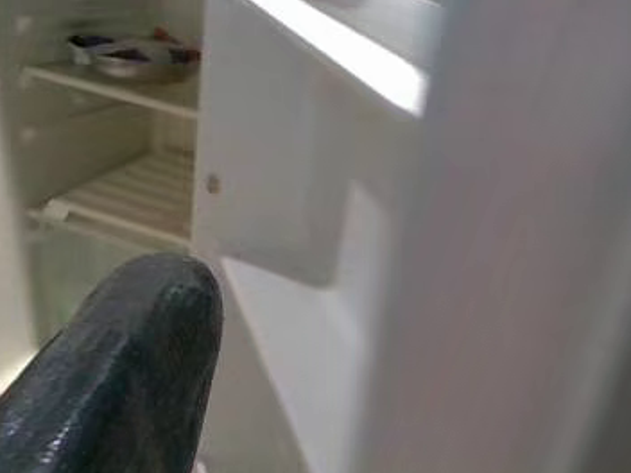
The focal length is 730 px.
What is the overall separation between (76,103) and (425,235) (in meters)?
0.864

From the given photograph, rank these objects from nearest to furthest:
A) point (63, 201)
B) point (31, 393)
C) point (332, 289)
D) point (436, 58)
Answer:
point (31, 393) < point (436, 58) < point (332, 289) < point (63, 201)

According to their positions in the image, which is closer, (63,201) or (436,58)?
(436,58)

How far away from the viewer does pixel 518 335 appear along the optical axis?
0.226m

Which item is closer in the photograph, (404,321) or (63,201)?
(404,321)

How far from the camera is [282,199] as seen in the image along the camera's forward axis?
1.914ft

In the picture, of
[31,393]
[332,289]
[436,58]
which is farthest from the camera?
[332,289]

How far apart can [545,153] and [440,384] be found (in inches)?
3.39

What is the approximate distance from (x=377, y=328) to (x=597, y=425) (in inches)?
3.30

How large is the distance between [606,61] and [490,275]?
0.234ft

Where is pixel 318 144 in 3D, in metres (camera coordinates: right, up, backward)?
(0.003, 0.068, -0.539)

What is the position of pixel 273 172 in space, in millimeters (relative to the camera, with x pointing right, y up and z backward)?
(-32, 50, -576)

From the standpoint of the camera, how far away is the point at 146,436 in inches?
2.97

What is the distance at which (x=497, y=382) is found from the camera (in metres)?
0.235

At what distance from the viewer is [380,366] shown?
23.6 centimetres

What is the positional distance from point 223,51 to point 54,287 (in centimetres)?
58.0

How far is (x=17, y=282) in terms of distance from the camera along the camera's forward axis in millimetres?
987

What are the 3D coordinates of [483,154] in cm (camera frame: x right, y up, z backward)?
(4.8, 2.3, -20.2)

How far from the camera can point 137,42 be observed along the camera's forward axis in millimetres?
970

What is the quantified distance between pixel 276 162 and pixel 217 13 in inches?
4.62

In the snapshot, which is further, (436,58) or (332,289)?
(332,289)

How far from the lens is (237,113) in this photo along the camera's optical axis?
55.7cm

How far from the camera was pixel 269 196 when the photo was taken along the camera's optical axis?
0.582m
